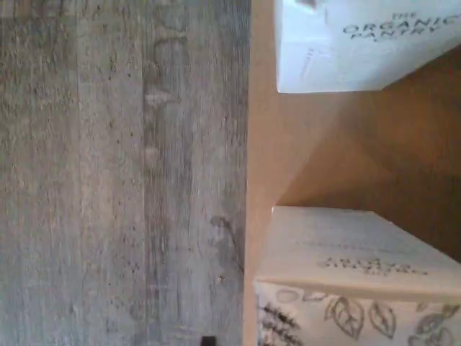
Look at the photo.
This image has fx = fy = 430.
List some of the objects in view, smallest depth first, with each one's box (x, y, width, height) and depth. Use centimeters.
white cardboard box: [254, 207, 207, 139]; 11.1 cm
white cardboard box: [274, 0, 187, 93]; 14.3 cm

